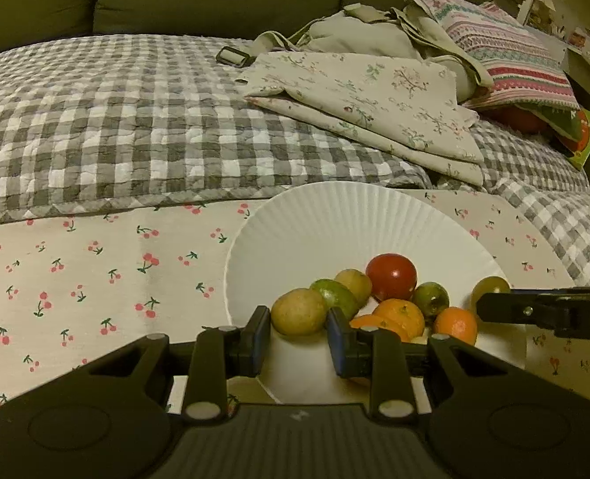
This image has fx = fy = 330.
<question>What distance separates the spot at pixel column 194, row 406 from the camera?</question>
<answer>0.062 metres</answer>
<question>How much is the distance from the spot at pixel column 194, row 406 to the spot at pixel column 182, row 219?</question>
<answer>0.205 metres</answer>
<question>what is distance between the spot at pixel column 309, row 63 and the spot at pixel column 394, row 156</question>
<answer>0.210 metres</answer>
